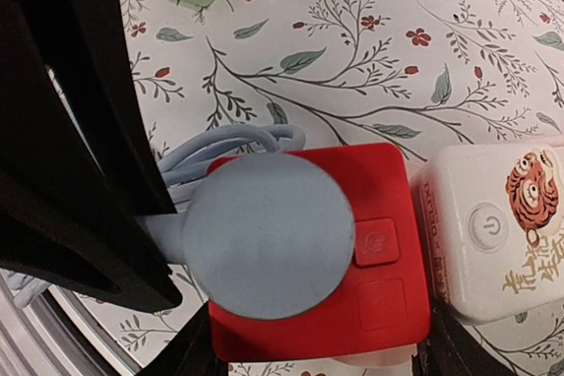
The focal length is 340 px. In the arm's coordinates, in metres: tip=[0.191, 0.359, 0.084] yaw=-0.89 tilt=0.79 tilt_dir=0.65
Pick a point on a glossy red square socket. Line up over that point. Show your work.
Glossy red square socket: at (377, 310)
Where the gripper would land: (320, 317)
Offset right in the picture: about 0.014 m
Offset up in the picture: about 0.004 m
Picture right, in the arm's axes = (cos(yaw), sin(yaw)) = (cos(-0.89), sin(-0.89)) = (0.629, -0.777)
Picture up, in the arm's axes = (-sin(yaw), cos(yaw)) = (0.777, 0.629)
Move = offset right * picture right + offset up * picture up = 0.014 * (0.629, -0.777) + 0.004 * (0.777, 0.629) = (0.012, -0.008) m
Target = tip + move = (0.191, 0.359) + (0.012, -0.008) = (0.203, 0.351) m
Distance to move = sqrt(0.012^2 + (-0.008)^2) = 0.014 m
Lined up before moving (within 0.02 m)? 0.014 < 0.02, so yes
